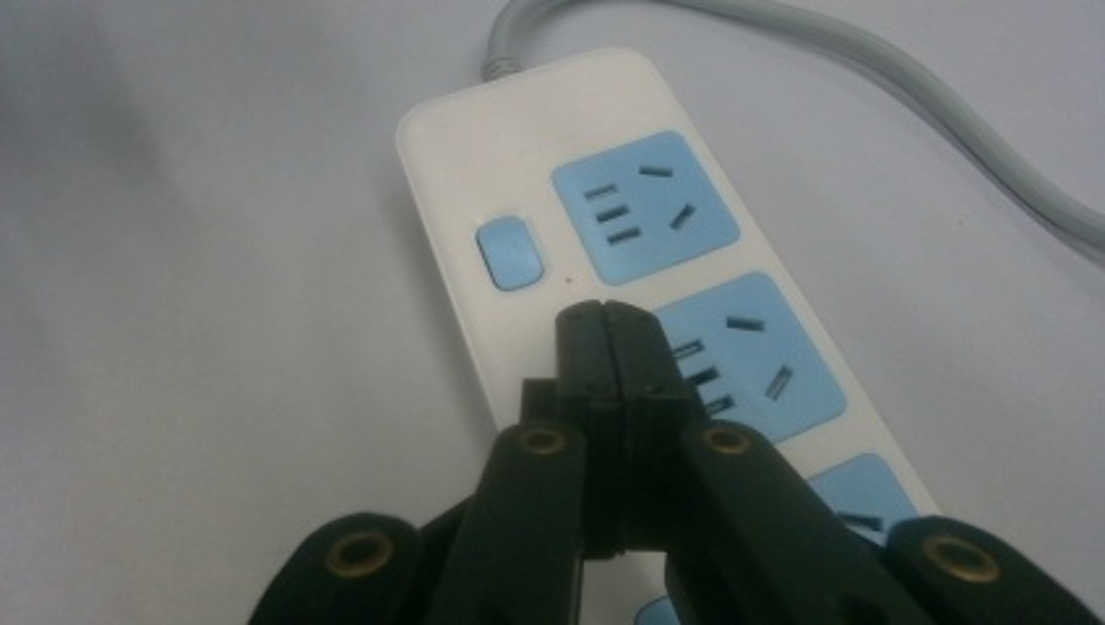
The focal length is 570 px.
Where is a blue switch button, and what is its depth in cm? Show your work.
Pixel: (504, 238)
Edges: (485, 262), (534, 243)
Size in the image = √((534 - 485)² + (262 - 243)²) = 53 px
Physical size ≈ 1.2 cm
Distance = focal length × physical size / size in the image = 570 × 1.2 / 53 = 12.9 cm
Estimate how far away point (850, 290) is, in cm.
15.3
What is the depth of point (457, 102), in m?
0.143
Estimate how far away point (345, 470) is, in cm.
13.5
